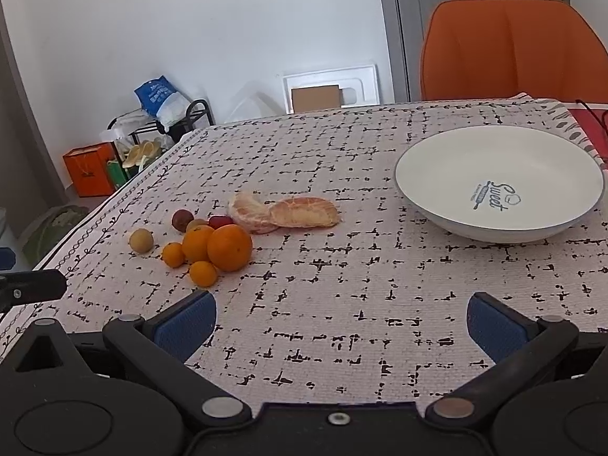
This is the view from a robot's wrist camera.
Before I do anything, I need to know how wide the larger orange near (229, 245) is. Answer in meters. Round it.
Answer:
0.04
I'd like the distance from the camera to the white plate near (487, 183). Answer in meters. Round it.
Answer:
0.40
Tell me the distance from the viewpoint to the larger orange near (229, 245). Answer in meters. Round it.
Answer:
0.34
